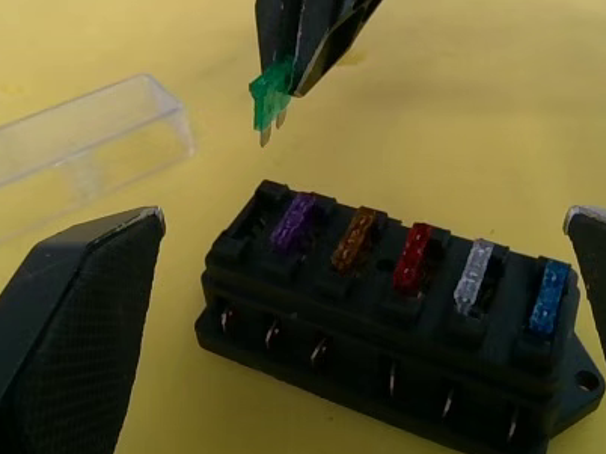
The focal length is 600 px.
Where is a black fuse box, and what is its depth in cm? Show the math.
Location: (364, 317)
Endpoints: (368, 413), (443, 229)
Size in pixels = sqrt((443 - 368)^2 + (413 - 229)^2) = 199 px
Physical size ≈ 5.2 cm
Distance from the camera = focal length * physical size / size in pixels = 600 * 5.2 / 199 = 15.7 cm
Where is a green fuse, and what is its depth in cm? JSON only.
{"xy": [270, 89], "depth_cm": 13.9}
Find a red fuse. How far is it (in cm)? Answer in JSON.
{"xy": [407, 275], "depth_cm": 14.8}
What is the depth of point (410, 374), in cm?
14.9
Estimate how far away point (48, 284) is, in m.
0.069
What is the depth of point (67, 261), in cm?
7.2
